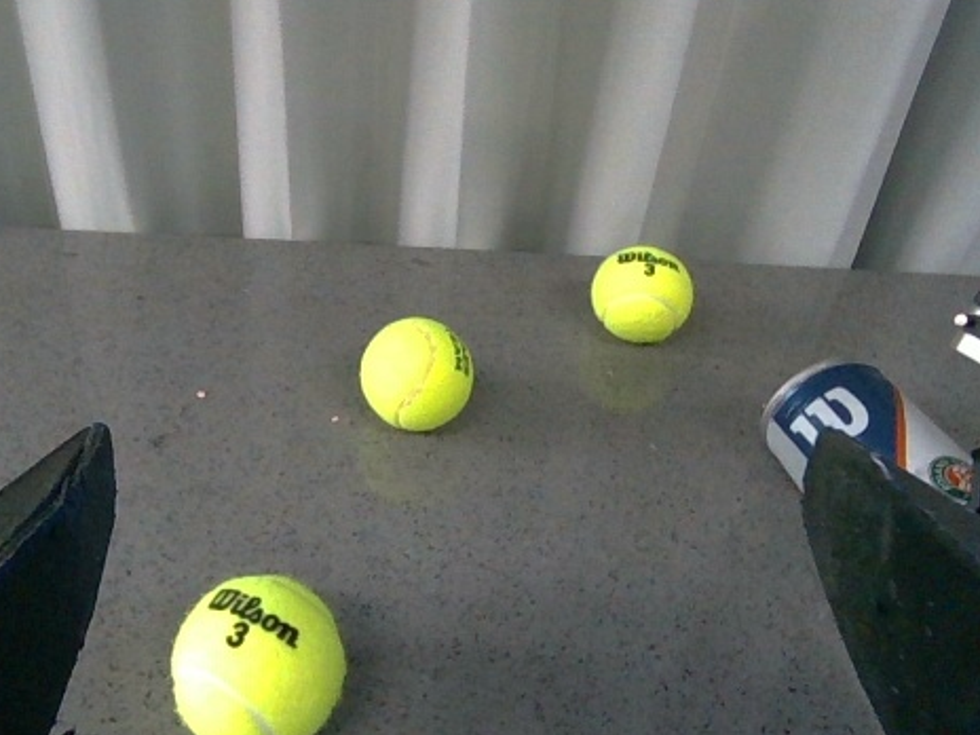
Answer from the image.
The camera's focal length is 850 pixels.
- the Wilson tennis ball at <641, 284>_width: 6.8 centimetres
- the Wilson tennis ball at <641, 284> depth: 57.5 centimetres
- real distance the Wilson tennis ball at <641, 284> to the can at <847, 398>: 17.4 centimetres
